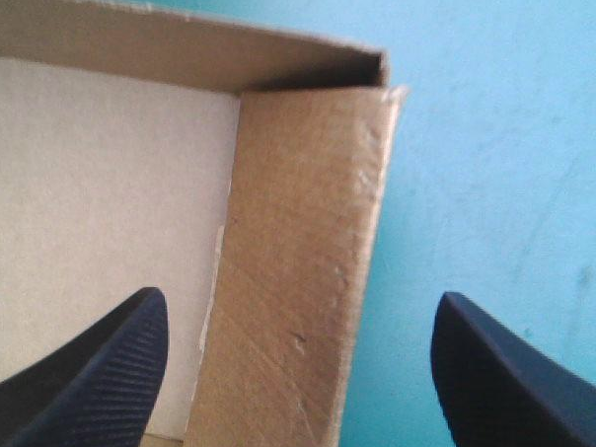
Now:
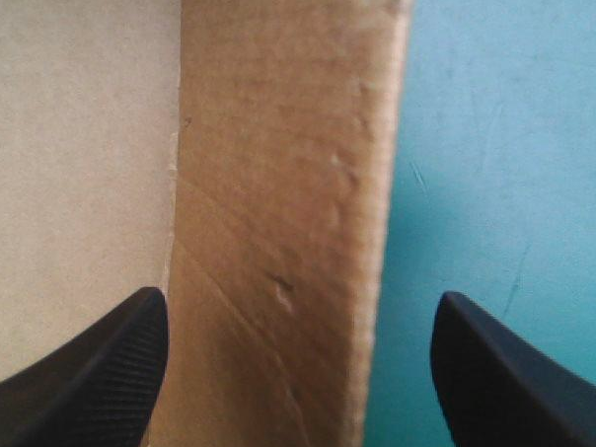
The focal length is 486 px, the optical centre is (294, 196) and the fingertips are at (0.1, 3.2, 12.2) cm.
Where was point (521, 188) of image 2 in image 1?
[458, 280]
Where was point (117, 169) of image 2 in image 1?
[166, 246]
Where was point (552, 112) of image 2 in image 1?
[483, 226]
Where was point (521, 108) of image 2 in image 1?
[461, 221]
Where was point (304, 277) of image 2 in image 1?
[313, 334]
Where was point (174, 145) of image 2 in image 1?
[220, 234]
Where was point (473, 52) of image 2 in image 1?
[430, 179]
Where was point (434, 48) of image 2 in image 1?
[403, 174]
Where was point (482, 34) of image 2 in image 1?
[436, 166]
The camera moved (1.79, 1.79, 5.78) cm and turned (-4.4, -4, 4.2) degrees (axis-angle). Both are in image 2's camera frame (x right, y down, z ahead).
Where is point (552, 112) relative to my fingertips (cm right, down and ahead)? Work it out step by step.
Match in image 1: (483, 226)
Lens distortion: small
With the camera's turn undone = (483, 226) rotated by (4.4, 4, -4.2) degrees = (523, 173)
Parallax in y = 173 - 112 = 61 px
Pixels from centre = 173 - 196 = -23 px
Depth = (focal length × move down - pixels from centre × move ahead) / parallax = (486 × 1.79 - (-23) × 5.78) / 61 = (869.94 - (-132.94)) / 61 = 1002.88 / 61 = 16.4 cm
Right of the camera = (x - centre x) × depth / focal length = (552 - 294) × 16.4 / 486 = 8.7 cm
Down from the camera = (y - centre y) × depth / focal length = (112 - 196) × 16.4 / 486 = -2.8 cm
From the fingertips = (right, down, depth) - fingertips = (8.7, -2.8, 16.4) - (0.1, 3.2, 12.2) = (8.6, -6.0, 4.2) cm
Is that point where the fingertips would close? no
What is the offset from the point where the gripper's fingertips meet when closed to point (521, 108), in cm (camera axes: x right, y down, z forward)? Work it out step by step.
Match in image 1: (461, 221)
Lens distortion: small
With the camera's turn undone = (461, 221) rotated by (4.4, 4, -4.2) degrees = (500, 170)
Parallax in y = 170 - 108 = 62 px
Pixels from centre = 170 - 196 = -26 px
Depth = (focal length × move down - pixels from centre × move ahead) / parallax = (486 × 1.79 - (-26) × 5.78) / 62 = (869.94 - (-150.28)) / 62 = 1020.22 / 62 = 16.5 cm
Right of the camera = (x - centre x) × depth / focal length = (521 - 294) × 16.5 / 486 = 7.7 cm
Down from the camera = (y - centre y) × depth / focal length = (108 - 196) × 16.5 / 486 = -3.0 cm
From the fingertips = (right, down, depth) - fingertips = (7.7, -3.0, 16.5) - (0.1, 3.2, 12.2) = (7.6, -6.2, 4.3) cm
Is that point where the fingertips would close? no
